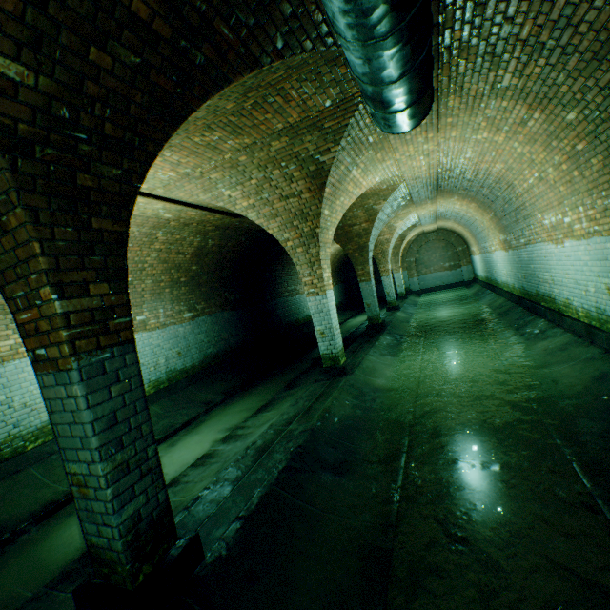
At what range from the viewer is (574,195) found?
5.07 meters

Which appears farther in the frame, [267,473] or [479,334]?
[479,334]

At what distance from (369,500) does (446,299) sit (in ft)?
59.4

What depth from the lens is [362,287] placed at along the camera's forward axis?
11242 millimetres

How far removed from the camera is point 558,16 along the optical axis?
2822mm

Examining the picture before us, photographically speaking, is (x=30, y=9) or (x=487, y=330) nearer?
(x=30, y=9)

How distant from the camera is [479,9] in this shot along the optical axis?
2.96m

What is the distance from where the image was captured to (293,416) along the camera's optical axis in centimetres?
500

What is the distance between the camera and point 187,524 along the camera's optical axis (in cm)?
297

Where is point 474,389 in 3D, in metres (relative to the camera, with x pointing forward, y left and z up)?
(5.66, -3.14, -1.56)

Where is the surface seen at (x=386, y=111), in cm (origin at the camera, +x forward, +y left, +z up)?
(281, -75, 178)

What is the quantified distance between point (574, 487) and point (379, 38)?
423 cm

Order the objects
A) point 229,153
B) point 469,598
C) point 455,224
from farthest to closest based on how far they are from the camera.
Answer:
point 455,224 > point 229,153 > point 469,598

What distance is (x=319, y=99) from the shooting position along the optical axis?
3.99 metres

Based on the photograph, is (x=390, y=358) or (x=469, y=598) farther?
(x=390, y=358)

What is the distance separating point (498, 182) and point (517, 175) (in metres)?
1.21

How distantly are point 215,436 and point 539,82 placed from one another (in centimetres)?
750

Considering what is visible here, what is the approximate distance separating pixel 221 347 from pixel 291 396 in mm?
4594

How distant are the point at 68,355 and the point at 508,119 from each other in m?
6.45

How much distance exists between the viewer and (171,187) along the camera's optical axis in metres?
5.57

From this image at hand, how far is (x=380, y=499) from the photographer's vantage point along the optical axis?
321cm

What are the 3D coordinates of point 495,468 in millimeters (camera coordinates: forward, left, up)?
(3498, -2181, -1875)

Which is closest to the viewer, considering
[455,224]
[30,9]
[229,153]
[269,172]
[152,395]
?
[30,9]
